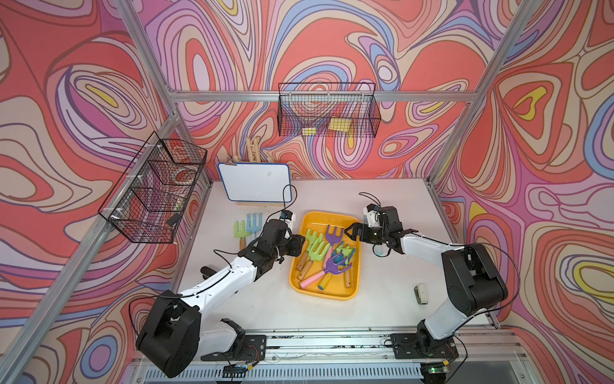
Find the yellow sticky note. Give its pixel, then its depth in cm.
(340, 124), 91.2 cm
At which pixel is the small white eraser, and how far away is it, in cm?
(421, 292), 82.7 cm
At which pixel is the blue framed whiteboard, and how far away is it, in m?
(271, 178), 0.988 m
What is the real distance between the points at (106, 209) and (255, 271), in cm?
44.8
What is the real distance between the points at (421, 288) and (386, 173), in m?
0.618
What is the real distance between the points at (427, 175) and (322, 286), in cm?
84.0
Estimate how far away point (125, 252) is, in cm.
71.9
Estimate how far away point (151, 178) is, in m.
0.783
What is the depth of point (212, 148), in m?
1.118
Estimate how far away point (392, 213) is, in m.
0.755
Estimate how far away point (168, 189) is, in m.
0.936
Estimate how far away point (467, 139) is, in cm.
100.0
